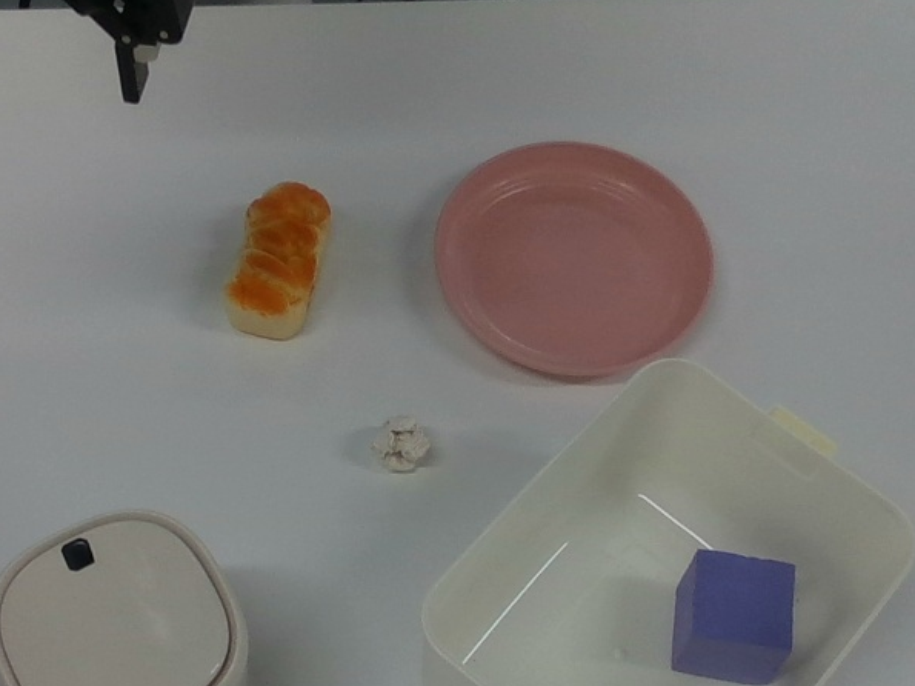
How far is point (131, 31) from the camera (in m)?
0.613
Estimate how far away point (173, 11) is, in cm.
60.0
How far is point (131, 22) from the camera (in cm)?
61.3
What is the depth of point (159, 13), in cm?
59.9
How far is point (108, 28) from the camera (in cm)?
61.4
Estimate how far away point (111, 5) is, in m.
0.604
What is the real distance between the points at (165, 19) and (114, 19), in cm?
2.4
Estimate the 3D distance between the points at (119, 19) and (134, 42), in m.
0.013
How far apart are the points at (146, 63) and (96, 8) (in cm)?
4.3
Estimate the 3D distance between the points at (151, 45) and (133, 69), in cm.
1.4
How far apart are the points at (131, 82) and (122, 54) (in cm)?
1.8
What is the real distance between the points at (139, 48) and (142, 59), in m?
0.007
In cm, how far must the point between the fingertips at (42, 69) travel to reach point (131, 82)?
5.2
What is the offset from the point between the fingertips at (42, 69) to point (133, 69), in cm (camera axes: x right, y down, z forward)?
4.7, 0.8, -2.5
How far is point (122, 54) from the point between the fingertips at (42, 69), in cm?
5.7
